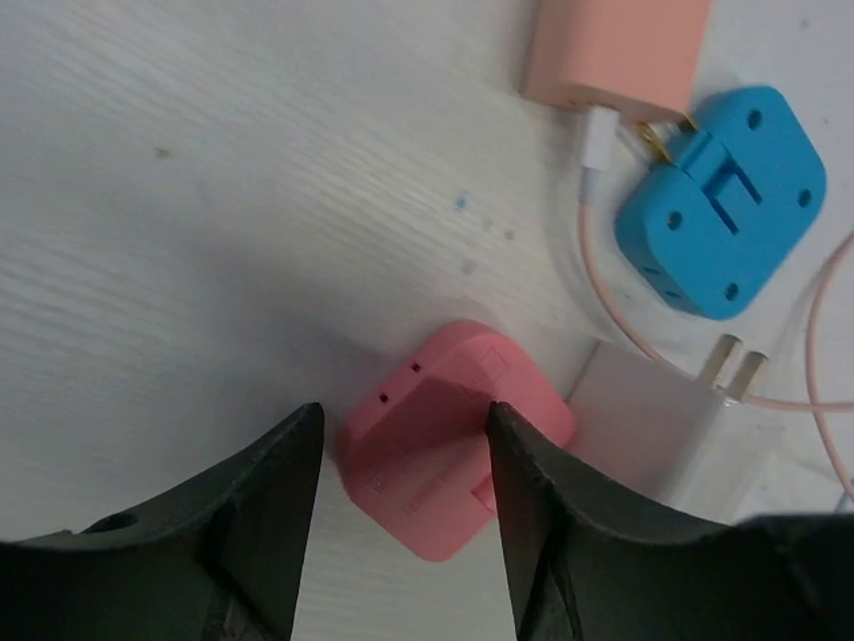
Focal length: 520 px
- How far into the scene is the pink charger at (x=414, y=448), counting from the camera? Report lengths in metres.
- approximately 0.145 metres
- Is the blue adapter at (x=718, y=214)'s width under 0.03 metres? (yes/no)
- no
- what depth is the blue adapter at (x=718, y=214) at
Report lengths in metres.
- approximately 0.162 metres
